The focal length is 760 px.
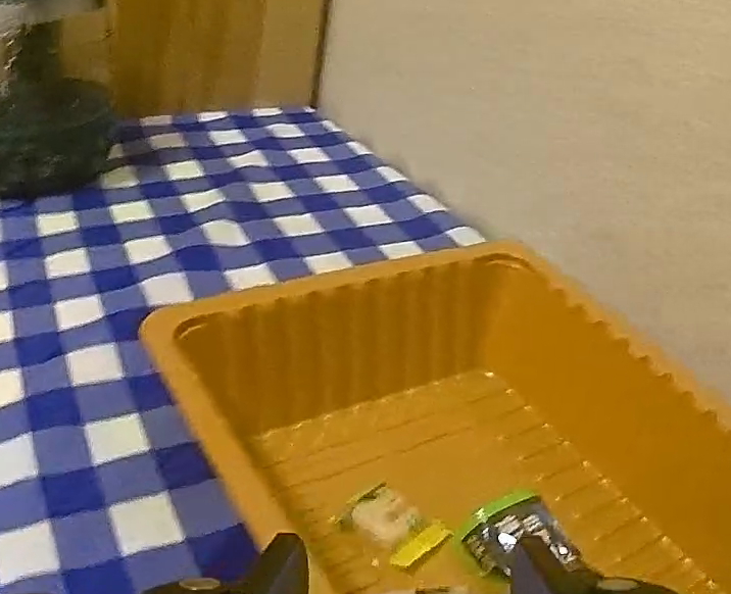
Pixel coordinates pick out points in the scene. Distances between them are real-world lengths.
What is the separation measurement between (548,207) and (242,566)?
0.32 meters

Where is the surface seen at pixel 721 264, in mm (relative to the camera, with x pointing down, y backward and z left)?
(-21, -387, -194)

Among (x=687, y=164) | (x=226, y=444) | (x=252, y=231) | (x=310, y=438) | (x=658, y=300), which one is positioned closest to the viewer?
(x=226, y=444)

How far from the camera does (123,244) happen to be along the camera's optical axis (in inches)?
19.57

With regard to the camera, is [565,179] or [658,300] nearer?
[658,300]

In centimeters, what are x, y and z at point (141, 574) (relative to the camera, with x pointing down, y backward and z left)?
(11.0, -28.5, 9.2)

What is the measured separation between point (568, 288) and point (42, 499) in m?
0.28

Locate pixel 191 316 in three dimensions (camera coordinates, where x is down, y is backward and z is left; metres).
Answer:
(0.008, -0.325, 0.075)

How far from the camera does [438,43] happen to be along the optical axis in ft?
1.88

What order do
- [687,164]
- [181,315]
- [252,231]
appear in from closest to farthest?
1. [181,315]
2. [687,164]
3. [252,231]

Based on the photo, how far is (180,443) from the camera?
352 mm

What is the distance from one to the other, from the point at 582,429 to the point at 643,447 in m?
0.04

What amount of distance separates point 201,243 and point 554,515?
29.2cm

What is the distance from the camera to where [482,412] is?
393 millimetres

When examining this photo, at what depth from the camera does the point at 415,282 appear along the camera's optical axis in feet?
1.25

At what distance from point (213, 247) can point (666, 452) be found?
1.028 feet

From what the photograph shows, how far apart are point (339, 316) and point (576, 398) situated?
0.416 ft

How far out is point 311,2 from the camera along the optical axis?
27.32 inches

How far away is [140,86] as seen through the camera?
654 mm

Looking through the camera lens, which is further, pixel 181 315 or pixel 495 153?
pixel 495 153

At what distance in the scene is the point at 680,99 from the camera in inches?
15.40

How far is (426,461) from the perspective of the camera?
0.36m

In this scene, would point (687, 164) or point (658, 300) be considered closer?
point (687, 164)
